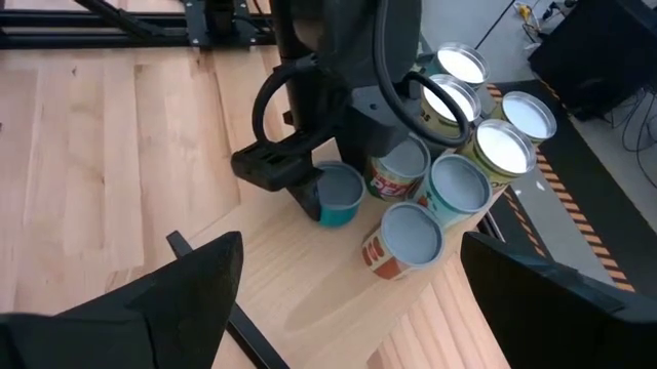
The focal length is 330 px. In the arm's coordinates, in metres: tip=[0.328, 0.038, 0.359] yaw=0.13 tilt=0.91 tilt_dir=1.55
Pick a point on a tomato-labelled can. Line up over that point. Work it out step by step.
Tomato-labelled can: at (404, 242)
Where the gripper would land: (289, 330)
Offset right in the image: about 0.098 m
Offset up in the image: about 0.074 m
Image right, in the arm's axes = (cos(yaw), sin(yaw)) = (cos(0.13), sin(0.13)) = (0.992, 0.130)
Image up, in the arm's axes = (-sin(yaw), cos(yaw)) = (-0.130, 0.992)
Move = offset right * image right + offset up * image up = 0.098 * (0.992, 0.130) + 0.074 * (-0.130, 0.992) = (0.088, 0.086) m
Goal = tip + move = (0.328, 0.038) + (0.088, 0.086) = (0.416, 0.124) m
Distance to move = sqrt(0.088^2 + 0.086^2) = 0.123 m
Lined up before the move (within 0.02 m)? 0.123 >= 0.02, so no
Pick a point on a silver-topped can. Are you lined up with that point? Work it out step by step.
Silver-topped can: at (498, 149)
Where the gripper would land: (289, 330)
Offset right in the image: about 0.193 m
Offset up in the image: about 0.165 m
Image right, in the arm's axes = (cos(yaw), sin(yaw)) = (cos(0.13), sin(0.13)) = (0.992, 0.130)
Image up, in the arm's axes = (-sin(yaw), cos(yaw)) = (-0.130, 0.992)
Move = offset right * image right + offset up * image up = 0.193 * (0.992, 0.130) + 0.165 * (-0.130, 0.992) = (0.170, 0.189) m
Goal = tip + move = (0.328, 0.038) + (0.170, 0.189) = (0.498, 0.227) m
Distance to move = sqrt(0.170^2 + 0.189^2) = 0.254 m
Lined up (within 0.02 m)? 0.254 >= 0.02, so no
